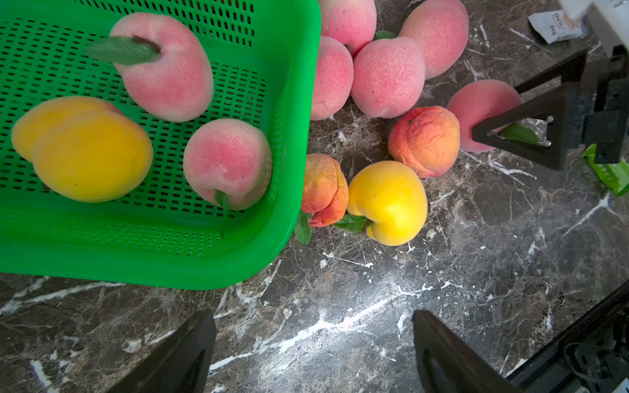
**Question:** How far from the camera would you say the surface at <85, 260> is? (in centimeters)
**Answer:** 13.4 cm

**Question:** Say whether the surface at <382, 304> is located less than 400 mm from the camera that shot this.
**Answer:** yes

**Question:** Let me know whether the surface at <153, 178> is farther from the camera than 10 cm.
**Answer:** yes

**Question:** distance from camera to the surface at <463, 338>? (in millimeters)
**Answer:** 273 mm

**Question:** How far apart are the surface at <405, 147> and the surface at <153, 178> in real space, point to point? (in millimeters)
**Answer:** 275 mm

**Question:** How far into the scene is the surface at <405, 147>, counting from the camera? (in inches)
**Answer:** 9.7 in

